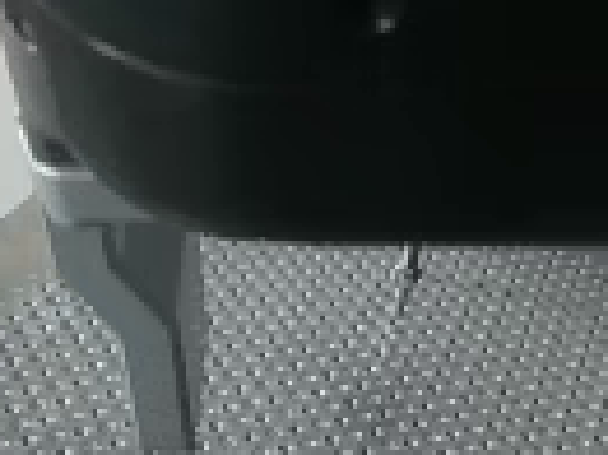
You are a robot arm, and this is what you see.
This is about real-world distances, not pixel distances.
est. distance point (x=271, y=392) to point (x=401, y=327): 11.9 cm
direct distance point (x=545, y=318)–point (x=322, y=434): 22.0 cm
point (x=559, y=396) depth: 83.0 cm
3D distance between point (x=452, y=345) and point (x=359, y=299): 7.0 cm
point (x=322, y=434) distance from lens: 76.1 cm
